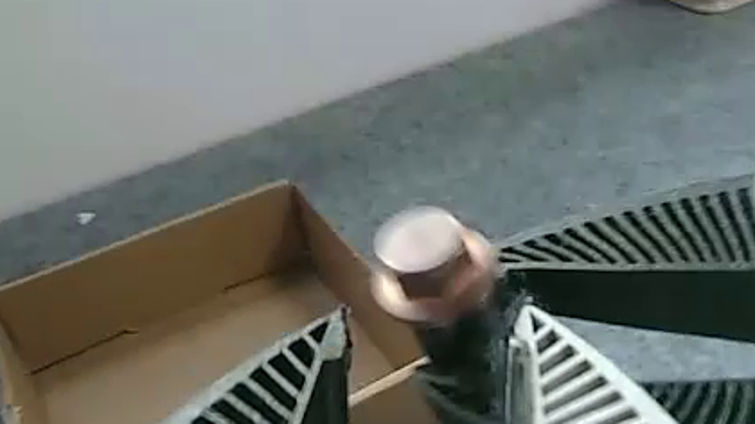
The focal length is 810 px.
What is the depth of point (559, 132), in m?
0.528
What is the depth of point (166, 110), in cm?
52.3
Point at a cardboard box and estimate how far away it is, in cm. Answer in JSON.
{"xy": [106, 338], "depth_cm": 40.2}
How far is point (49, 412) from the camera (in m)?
0.370
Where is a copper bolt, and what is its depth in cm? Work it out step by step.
Location: (435, 275)
Edges: (381, 263), (496, 268)
Size in pixels = √((496 - 381)² + (268 - 263)²) = 115 px
Real size ≈ 2.1 cm
Distance from the camera = focal length · real size / size in pixels = 810 · 2.1 / 115 = 14.8 cm
